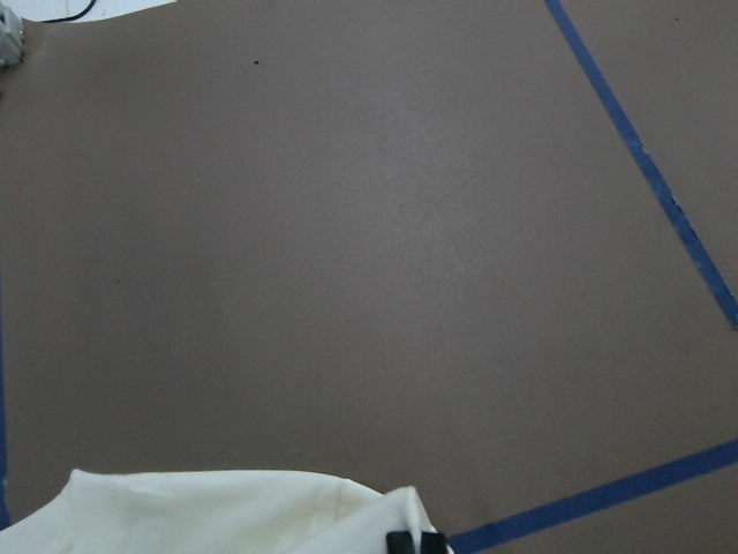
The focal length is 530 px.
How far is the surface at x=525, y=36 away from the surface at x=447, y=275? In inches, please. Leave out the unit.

7

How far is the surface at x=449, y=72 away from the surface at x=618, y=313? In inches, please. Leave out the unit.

8

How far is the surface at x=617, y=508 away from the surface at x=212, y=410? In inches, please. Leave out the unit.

8

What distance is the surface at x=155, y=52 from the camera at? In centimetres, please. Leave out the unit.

38

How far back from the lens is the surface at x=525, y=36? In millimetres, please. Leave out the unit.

370

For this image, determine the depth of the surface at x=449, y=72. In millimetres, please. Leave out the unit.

361

